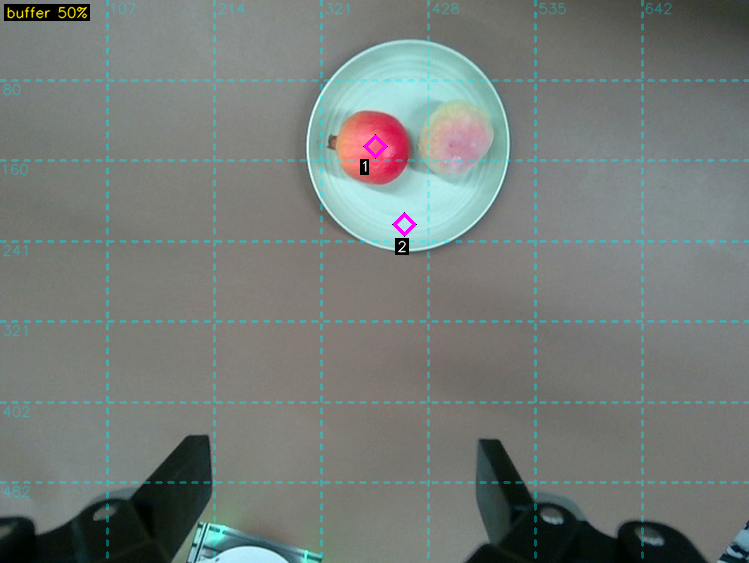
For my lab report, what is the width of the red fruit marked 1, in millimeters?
Approx. 78 mm.
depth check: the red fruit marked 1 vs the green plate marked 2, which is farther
The green plate.
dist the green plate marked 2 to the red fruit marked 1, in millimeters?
Approx. 121 mm.
